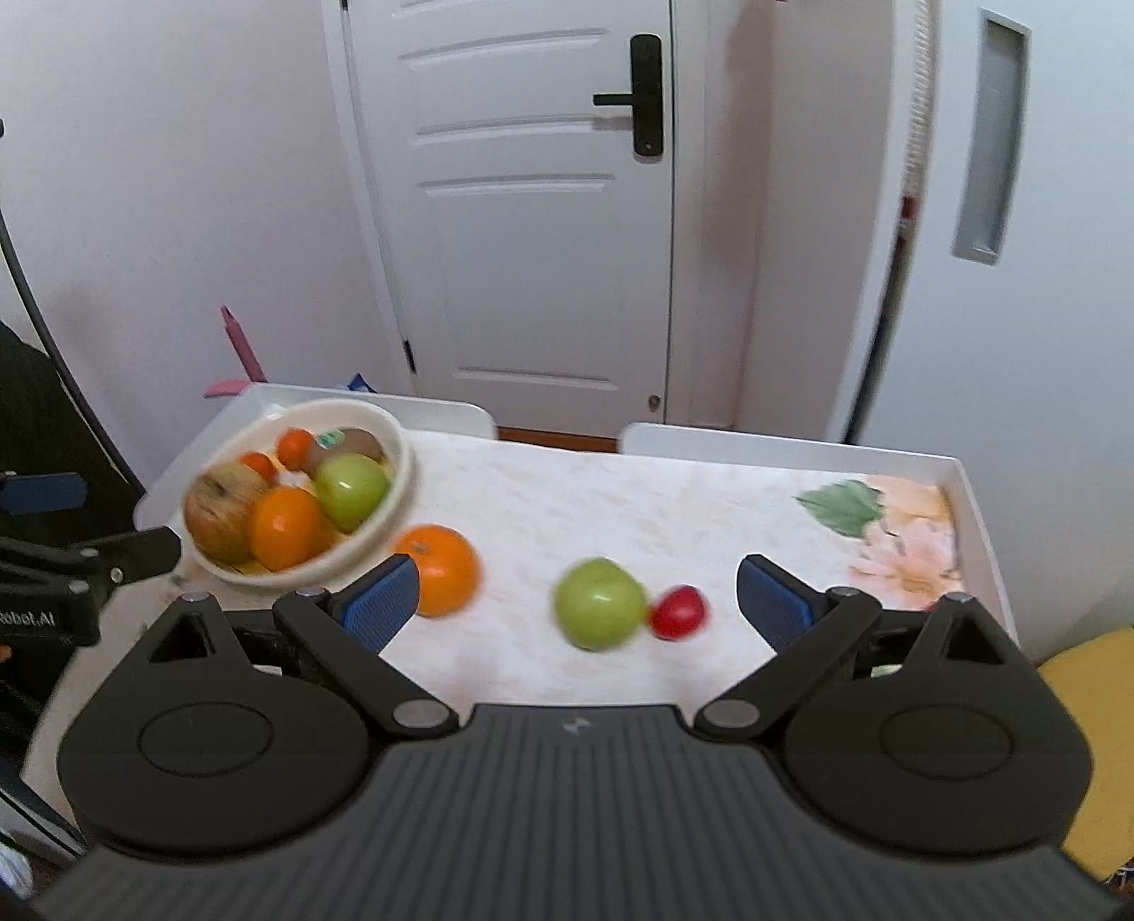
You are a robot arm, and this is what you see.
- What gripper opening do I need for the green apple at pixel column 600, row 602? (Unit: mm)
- roughly 49 mm
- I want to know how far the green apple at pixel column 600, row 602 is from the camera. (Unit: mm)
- roughly 270 mm
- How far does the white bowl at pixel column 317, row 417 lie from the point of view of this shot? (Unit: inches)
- roughly 17.4 in
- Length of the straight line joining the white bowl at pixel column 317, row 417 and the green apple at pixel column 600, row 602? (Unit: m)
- roughly 0.319 m
